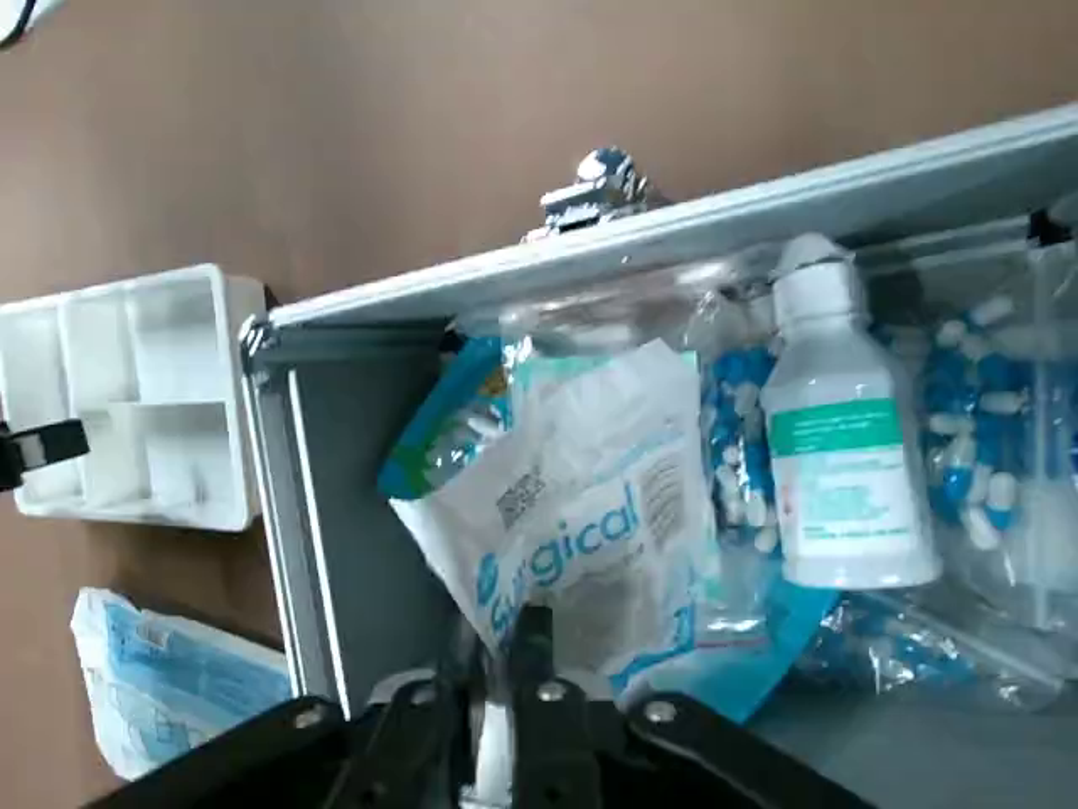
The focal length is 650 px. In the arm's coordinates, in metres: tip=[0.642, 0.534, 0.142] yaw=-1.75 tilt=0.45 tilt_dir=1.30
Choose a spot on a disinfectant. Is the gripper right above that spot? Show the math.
Disinfectant: at (837, 439)
Spot straight below the gripper: (664, 510)
Gap right in the picture: about 0.070 m
Gap up in the picture: about 0.041 m
Picture right, in the arm's axes = (cos(yaw), sin(yaw)) = (cos(-1.75), sin(-1.75)) = (-0.178, -0.984)
Picture up, in the arm's axes = (-sin(yaw), cos(yaw)) = (0.984, -0.178)
Move = gap right * picture right + gap up * picture up = 0.070 * (-0.178, -0.984) + 0.041 * (0.984, -0.178) = (0.028, -0.076) m
Target = tip + move = (0.642, 0.534) + (0.028, -0.076) = (0.670, 0.458) m
Distance to move = sqrt(0.028^2 + (-0.076)^2) = 0.081 m
Lined up (within 0.02 m)? 0.081 >= 0.02, so no
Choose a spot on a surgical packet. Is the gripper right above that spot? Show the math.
Surgical packet: at (581, 523)
Spot straight below the gripper: (664, 510)
Gap right in the picture: about 0.017 m, after correcting for the viewing angle (in raw pixels, the point is left of the landing spot)
Gap up in the picture: about 0.028 m
Picture right, in the arm's axes = (cos(yaw), sin(yaw)) = (cos(-1.75), sin(-1.75)) = (-0.178, -0.984)
Picture up, in the arm's axes = (-sin(yaw), cos(yaw)) = (0.984, -0.178)
Move = gap right * picture right + gap up * picture up = 0.017 * (-0.178, -0.984) + 0.028 * (0.984, -0.178) = (0.025, -0.022) m
Target = tip + move = (0.642, 0.534) + (0.025, -0.022) = (0.667, 0.512) m
Distance to move = sqrt(0.025^2 + (-0.022)^2) = 0.033 m
Lined up (within 0.02 m)? 0.033 >= 0.02, so no
